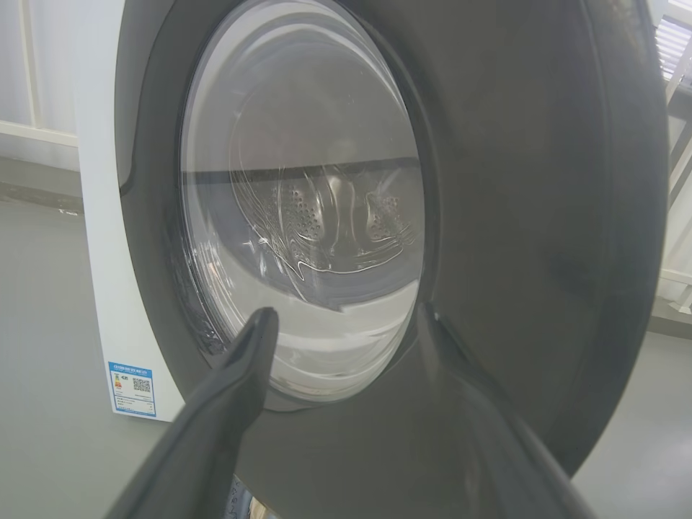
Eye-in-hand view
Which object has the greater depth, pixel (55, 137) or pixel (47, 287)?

Pixel (55, 137)

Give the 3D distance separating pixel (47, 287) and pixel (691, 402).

1.844 m

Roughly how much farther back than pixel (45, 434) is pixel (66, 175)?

0.852 m

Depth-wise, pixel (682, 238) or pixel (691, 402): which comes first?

Pixel (691, 402)

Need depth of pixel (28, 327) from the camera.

0.744 m

